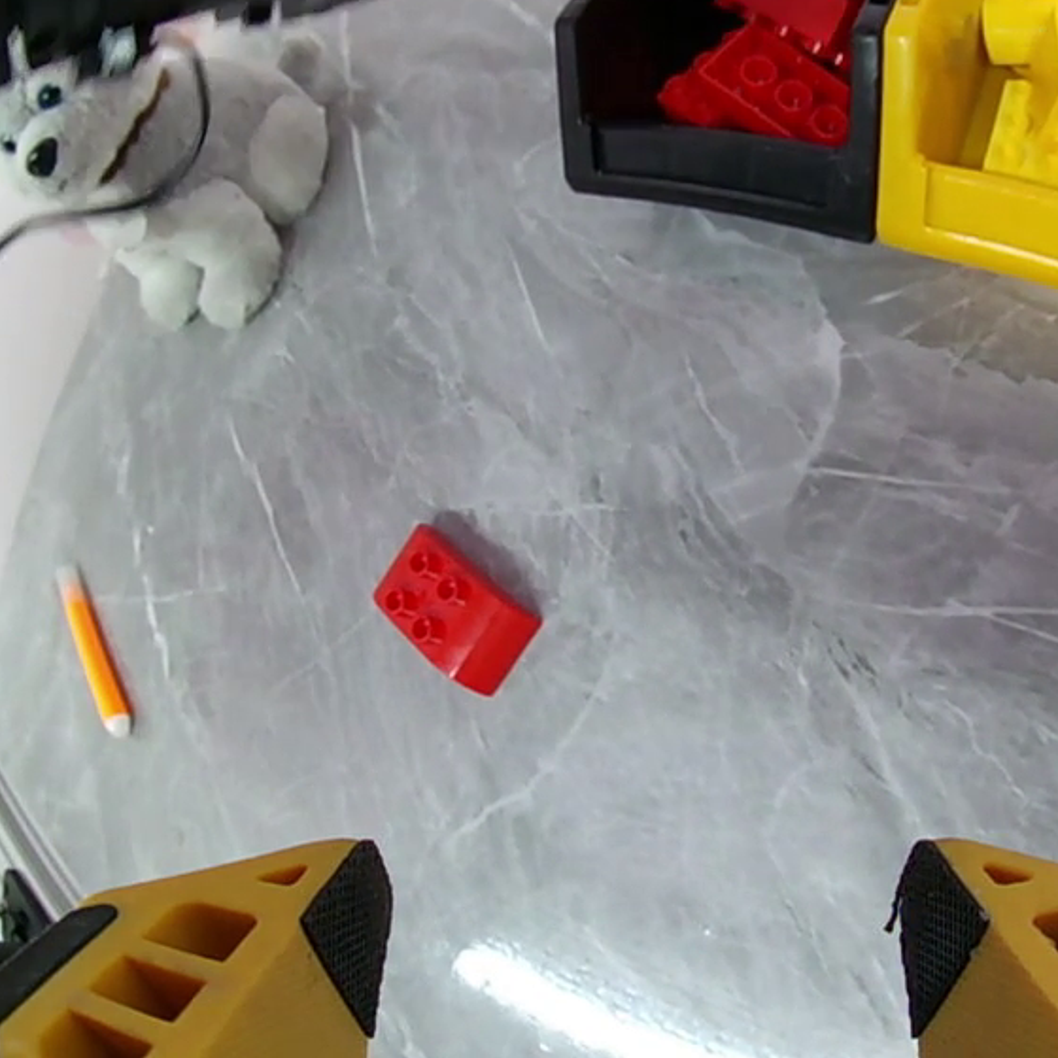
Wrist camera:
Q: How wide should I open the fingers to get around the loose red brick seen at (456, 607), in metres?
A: Best guess: 0.036 m.
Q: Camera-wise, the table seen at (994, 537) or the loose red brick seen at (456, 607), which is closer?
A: The nearer one is the table.
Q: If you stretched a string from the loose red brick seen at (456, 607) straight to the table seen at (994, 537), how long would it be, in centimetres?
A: It comes to 17.1 cm.
